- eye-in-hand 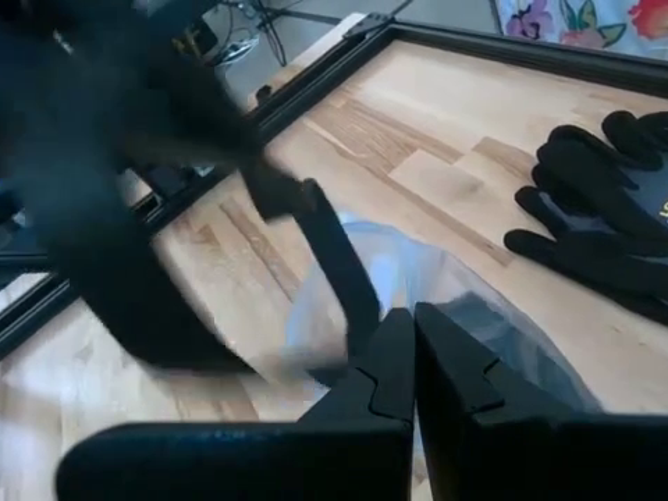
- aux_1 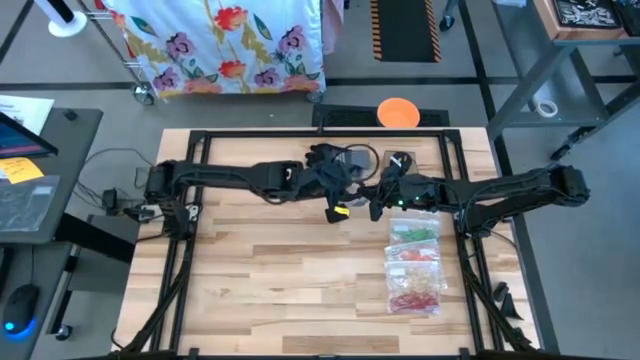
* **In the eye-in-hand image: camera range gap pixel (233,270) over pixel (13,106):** 0.372 metres
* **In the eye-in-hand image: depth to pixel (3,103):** 0.105 metres
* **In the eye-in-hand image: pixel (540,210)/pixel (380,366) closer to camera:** pixel (380,366)
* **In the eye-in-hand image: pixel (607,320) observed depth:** 0.261 metres
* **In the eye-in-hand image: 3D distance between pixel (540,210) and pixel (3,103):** 0.312 metres
